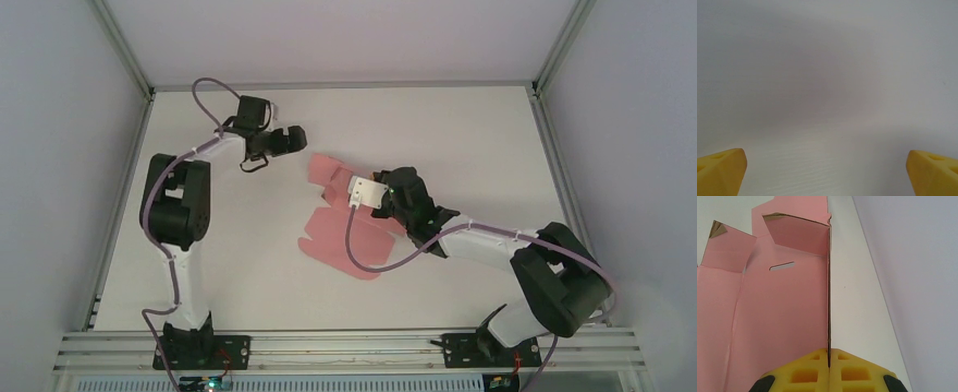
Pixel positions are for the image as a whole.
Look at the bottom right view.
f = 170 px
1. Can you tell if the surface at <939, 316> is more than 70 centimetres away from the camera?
No
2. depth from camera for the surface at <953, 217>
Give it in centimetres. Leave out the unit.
36.6
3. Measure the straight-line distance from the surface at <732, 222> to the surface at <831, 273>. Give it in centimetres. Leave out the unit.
17.1
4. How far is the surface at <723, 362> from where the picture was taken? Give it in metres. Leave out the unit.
0.144
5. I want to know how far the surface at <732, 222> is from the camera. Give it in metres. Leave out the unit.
0.186
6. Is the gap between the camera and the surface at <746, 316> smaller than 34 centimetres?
Yes
